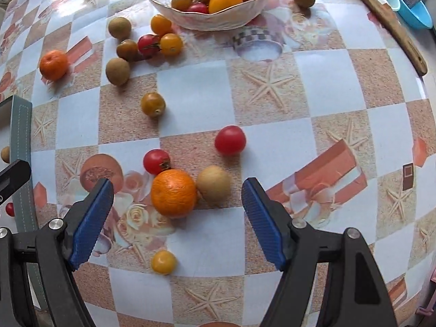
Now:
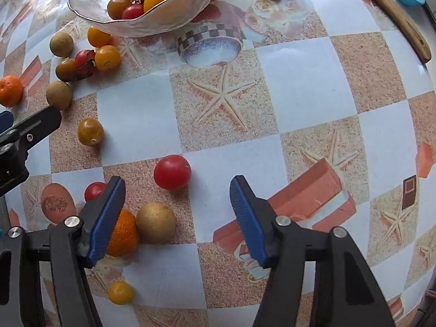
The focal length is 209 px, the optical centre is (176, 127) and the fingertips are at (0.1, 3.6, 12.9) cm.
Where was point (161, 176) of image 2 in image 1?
[222, 142]
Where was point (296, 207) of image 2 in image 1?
[323, 176]
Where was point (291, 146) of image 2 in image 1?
[319, 128]
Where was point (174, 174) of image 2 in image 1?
[234, 140]
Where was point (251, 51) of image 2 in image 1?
[290, 54]
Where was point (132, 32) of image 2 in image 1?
[200, 25]
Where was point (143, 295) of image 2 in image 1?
[183, 265]
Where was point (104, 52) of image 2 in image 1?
[170, 39]
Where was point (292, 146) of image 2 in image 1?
[320, 127]
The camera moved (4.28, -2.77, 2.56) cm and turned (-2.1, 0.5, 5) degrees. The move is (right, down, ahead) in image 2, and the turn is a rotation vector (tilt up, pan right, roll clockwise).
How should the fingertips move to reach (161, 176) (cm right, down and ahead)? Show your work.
Same point in image 1: (222, 142)
Lens distortion: small
With the camera's turn undone = (222, 142) rotated by (2.1, -0.5, -5) degrees = (221, 130)
Parallax in x = 221 - 161 = 60 px
Pixels from centre = 221 - 176 = 45 px
Depth = (focal length * move right - pixels from centre * move ahead) / parallax = (209 * 4.28 - 45 * 2.56) / 60 = (894.52 - 115.2) / 60 = 779.32 / 60 = 13.0 cm
Right of the camera = (x - centre x) * depth / focal length = (161 - 176) * 13.0 / 209 = -0.9 cm
Down from the camera = (y - centre y) * depth / focal length = (176 - 127) * 13.0 / 209 = 3.0 cm
From the fingertips = (right, down, depth) - fingertips = (-0.9, 3.0, 13.0) - (0.1, 3.6, 12.9) = (-1.0, -0.6, 0.1) cm
Is that point where the fingertips would close? yes
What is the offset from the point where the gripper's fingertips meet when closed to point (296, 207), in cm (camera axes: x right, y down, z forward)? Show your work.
Same point in image 1: (323, 176)
Lens distortion: too large to triangulate
Depth by eye: about 11.3 cm
Right of the camera: about 7.8 cm
Down from the camera: about 5.2 cm
From the fingertips = (right, down, depth) - fingertips = (7.8, 5.2, 11.3) - (0.1, 3.6, 12.9) = (7.7, 1.6, -1.6) cm
Is that point where the fingertips would close? no
